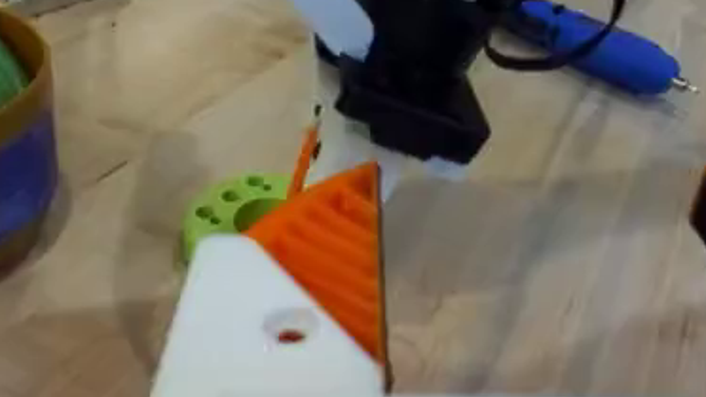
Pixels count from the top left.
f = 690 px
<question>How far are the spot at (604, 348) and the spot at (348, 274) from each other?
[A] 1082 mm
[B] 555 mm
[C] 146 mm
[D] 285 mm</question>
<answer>[D] 285 mm</answer>
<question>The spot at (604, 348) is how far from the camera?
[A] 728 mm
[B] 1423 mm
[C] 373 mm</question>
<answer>[C] 373 mm</answer>
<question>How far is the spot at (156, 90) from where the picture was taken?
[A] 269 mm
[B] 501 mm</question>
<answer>[B] 501 mm</answer>
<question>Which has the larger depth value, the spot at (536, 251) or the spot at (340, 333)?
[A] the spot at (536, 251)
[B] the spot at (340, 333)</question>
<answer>[A] the spot at (536, 251)</answer>
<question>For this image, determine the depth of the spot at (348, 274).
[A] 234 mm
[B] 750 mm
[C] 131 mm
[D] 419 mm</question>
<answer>[C] 131 mm</answer>
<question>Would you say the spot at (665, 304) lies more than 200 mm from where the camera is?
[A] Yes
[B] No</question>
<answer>[A] Yes</answer>
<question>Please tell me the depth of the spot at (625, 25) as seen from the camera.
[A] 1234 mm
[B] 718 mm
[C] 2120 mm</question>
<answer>[B] 718 mm</answer>
